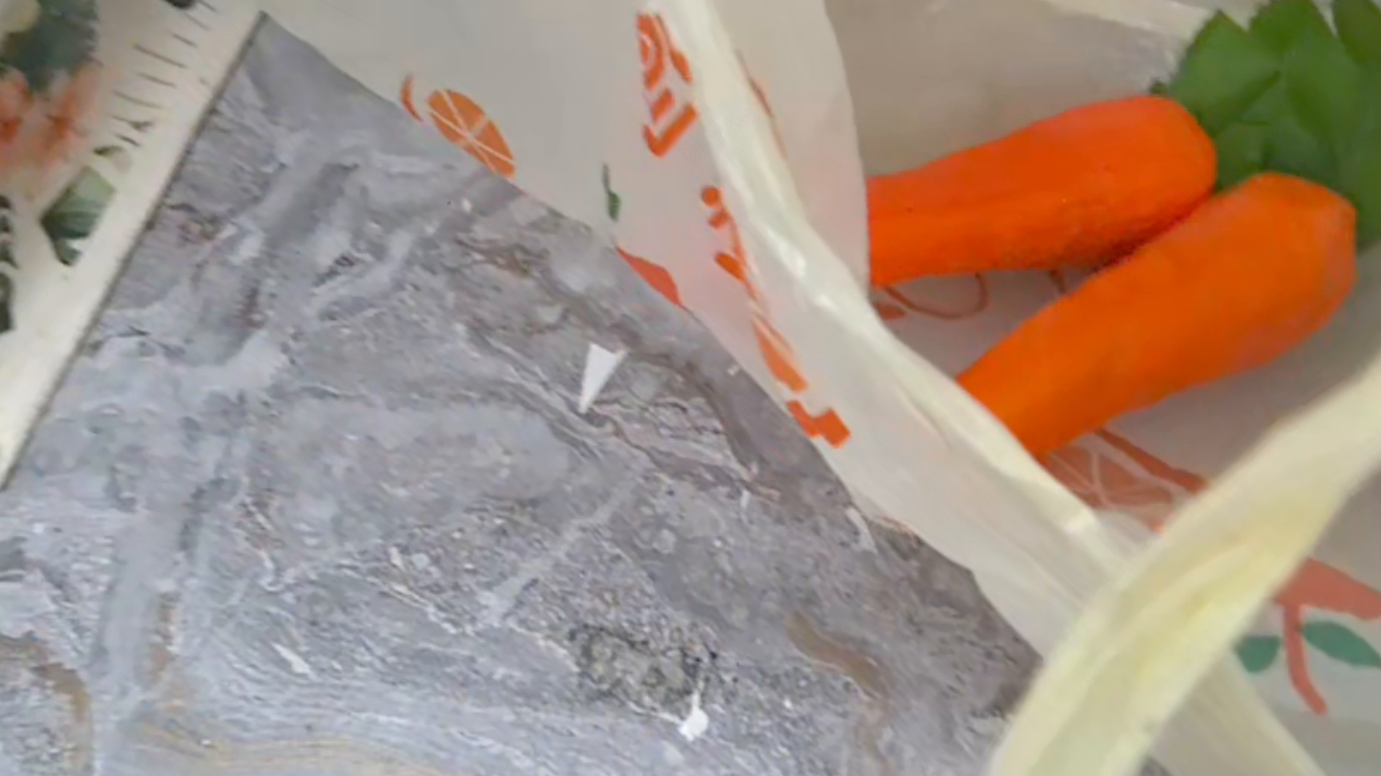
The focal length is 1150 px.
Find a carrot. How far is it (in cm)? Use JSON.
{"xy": [1229, 290], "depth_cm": 25.2}
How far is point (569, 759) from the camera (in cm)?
30.6
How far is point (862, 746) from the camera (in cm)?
30.0
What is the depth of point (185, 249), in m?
0.34
